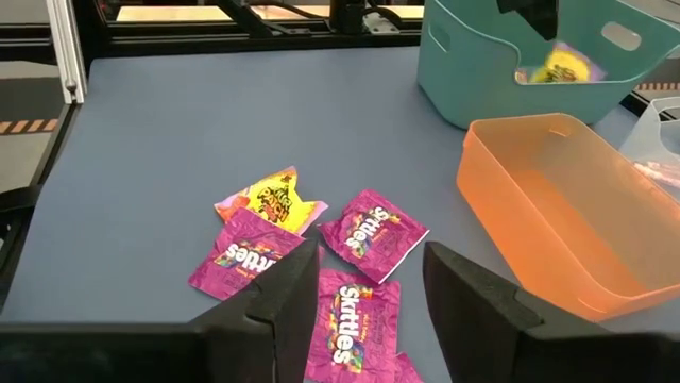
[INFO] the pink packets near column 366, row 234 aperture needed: 6.9 cm
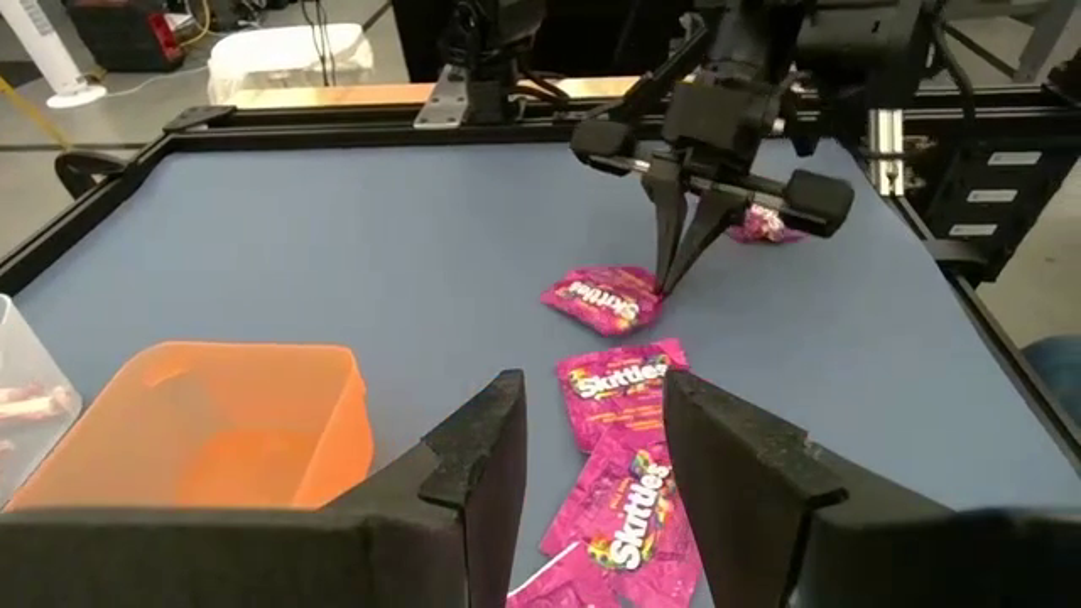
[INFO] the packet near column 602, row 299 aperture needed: 8.1 cm
